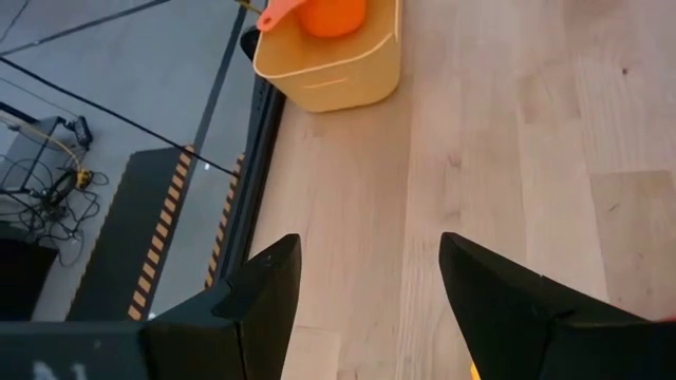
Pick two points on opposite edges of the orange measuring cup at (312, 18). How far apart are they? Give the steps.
True size ≈ 11.8 cm
Edges: (259, 18), (363, 18)
Size in the image = 363 − 259 = 104 px
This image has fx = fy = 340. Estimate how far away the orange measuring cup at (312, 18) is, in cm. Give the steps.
Distance = focal length × true size / size in the image = 340 × 11.8 / 104 = 38.6 cm
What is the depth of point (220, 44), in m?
2.06
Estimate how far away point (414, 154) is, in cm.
32.1
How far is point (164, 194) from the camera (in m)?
1.67
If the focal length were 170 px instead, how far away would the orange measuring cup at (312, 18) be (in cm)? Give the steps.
Distance = focal length × true size / size in the image = 170 × 11.8 / 104 = 19.3 cm
